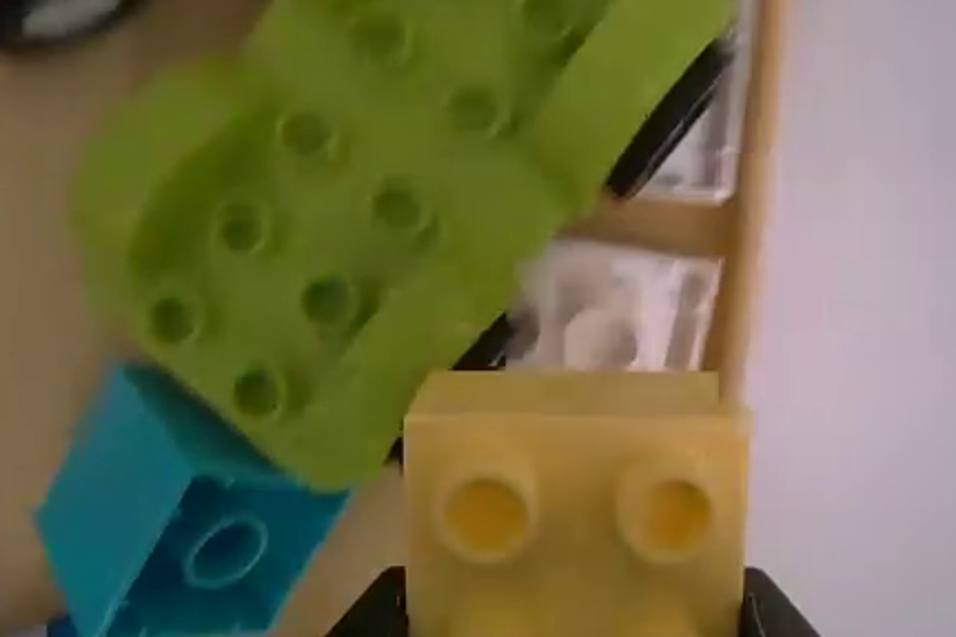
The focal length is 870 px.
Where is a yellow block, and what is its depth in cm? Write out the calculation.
Location: (580, 582)
Edges: (407, 583), (741, 583)
Size in the image = 741 - 407 = 334 px
Real size ~ 3.3 cm
Depth = focal length * real size / size in the image = 870 * 3.3 / 334 = 8.6 cm
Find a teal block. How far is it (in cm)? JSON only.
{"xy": [189, 529], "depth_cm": 13.1}
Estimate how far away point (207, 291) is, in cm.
12.1
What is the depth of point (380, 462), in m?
0.116
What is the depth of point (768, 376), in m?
0.158
